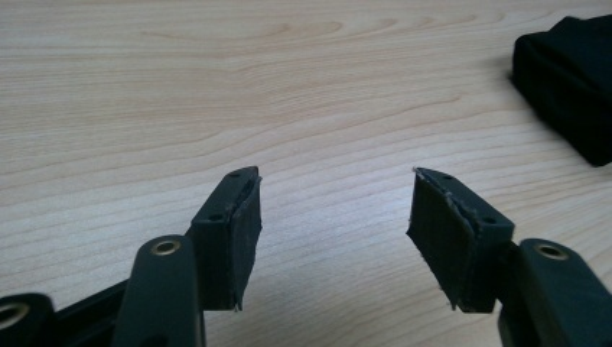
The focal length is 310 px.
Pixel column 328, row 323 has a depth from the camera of 11.9 centimetres.
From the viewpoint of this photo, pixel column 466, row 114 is 19.9 centimetres away.
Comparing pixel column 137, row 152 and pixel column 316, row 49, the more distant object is pixel column 316, row 49.
